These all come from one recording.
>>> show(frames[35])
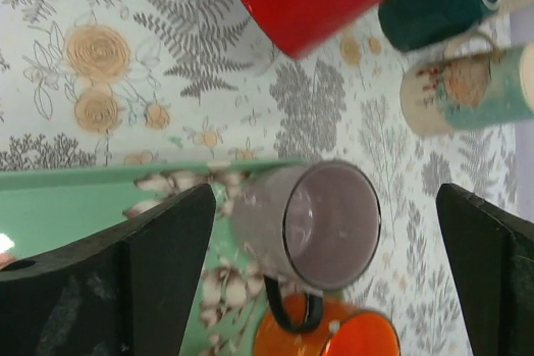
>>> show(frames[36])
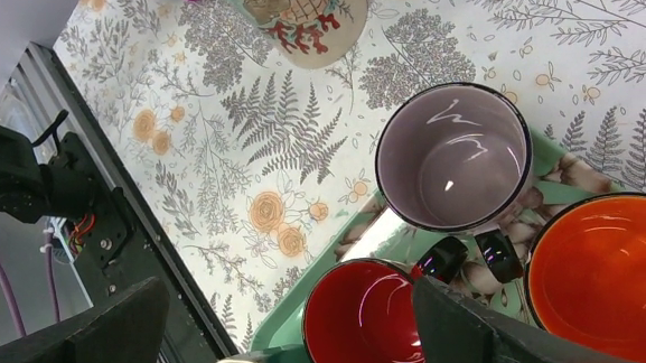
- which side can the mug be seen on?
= right
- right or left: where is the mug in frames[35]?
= right
